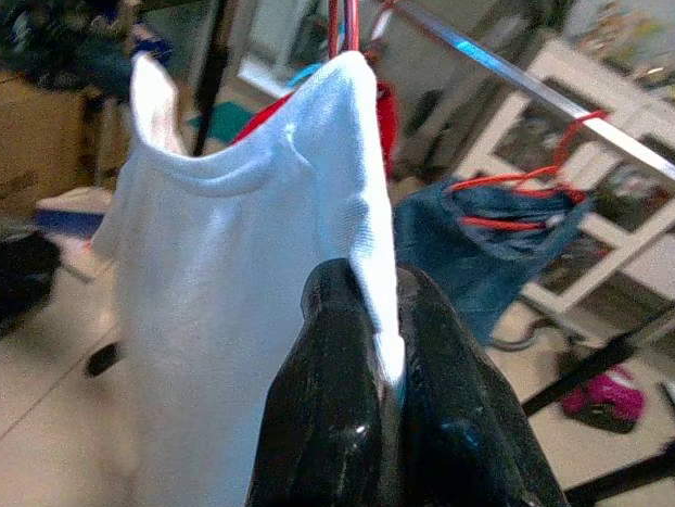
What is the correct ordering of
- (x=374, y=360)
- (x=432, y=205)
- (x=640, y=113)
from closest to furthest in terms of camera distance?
(x=374, y=360), (x=432, y=205), (x=640, y=113)

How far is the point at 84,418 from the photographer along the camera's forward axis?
883 mm

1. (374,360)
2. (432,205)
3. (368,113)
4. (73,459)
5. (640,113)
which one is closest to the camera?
(374,360)

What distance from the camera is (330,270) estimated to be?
7.9cm

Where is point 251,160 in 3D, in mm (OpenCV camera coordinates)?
(-29, -31, 142)

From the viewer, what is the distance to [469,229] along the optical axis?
518 mm

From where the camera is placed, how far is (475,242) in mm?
523

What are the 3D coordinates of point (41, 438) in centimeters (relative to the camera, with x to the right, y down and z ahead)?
(-56.9, 35.4, 84.2)

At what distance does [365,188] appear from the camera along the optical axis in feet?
0.278

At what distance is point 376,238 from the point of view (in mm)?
78

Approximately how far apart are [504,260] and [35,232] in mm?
1022

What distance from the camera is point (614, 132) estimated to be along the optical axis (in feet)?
1.578

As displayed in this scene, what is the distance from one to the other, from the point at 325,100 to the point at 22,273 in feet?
3.450

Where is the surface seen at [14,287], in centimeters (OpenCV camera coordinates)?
(-66.6, 6.9, 89.5)

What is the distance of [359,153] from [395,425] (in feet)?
0.174

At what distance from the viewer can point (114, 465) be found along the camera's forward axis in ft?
2.812

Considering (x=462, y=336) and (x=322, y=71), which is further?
(x=322, y=71)

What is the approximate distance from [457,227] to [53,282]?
89.5 cm

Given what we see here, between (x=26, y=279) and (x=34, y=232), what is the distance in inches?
5.75

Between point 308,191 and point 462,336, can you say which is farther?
point 308,191

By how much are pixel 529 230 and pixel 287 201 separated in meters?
0.518

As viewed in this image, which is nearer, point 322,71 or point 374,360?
point 374,360

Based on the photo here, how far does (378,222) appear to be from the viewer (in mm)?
80
